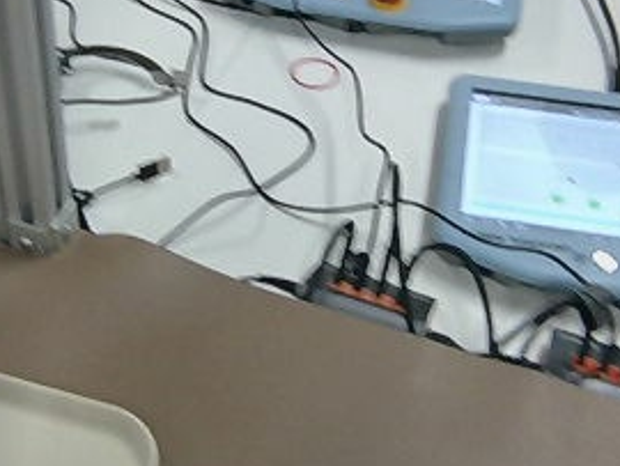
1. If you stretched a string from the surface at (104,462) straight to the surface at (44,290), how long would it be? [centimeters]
12.1 cm
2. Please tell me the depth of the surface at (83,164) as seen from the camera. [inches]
33.9 in
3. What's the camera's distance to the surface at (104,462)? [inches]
22.4 in
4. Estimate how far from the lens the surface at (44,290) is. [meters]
0.636 m
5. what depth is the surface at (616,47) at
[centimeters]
99.8 cm
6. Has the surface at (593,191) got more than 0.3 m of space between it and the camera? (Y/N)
Y
